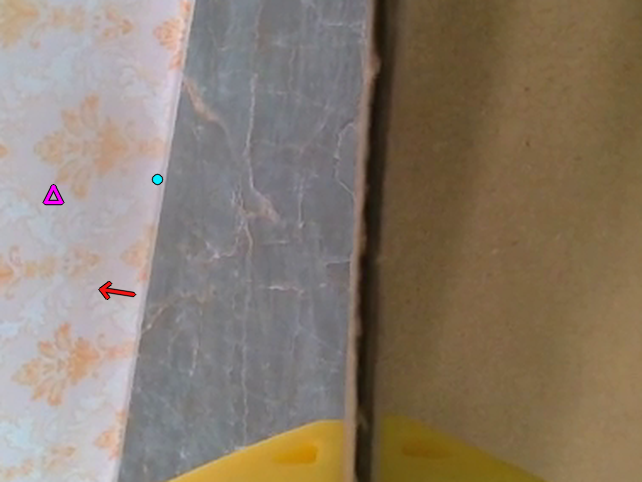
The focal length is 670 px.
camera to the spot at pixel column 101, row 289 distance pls It's about 0.428 meters away.
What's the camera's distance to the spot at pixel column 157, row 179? Its depth is about 0.405 meters.
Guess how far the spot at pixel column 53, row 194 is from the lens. The spot at pixel column 53, row 194 sits about 0.378 meters away.
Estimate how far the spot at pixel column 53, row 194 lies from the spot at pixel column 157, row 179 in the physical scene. It's about 0.059 meters.
